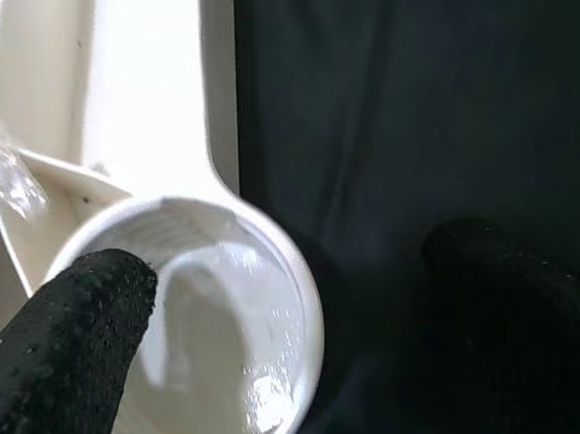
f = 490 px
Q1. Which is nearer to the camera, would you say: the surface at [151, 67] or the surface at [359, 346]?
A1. That would be the surface at [359, 346].

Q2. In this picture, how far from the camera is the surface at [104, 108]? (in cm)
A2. Close to 18.9 centimetres.

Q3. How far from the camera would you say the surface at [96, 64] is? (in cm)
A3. Looks like 19.4 centimetres.

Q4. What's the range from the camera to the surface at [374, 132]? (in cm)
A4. The camera is 15.5 centimetres from the surface at [374, 132].

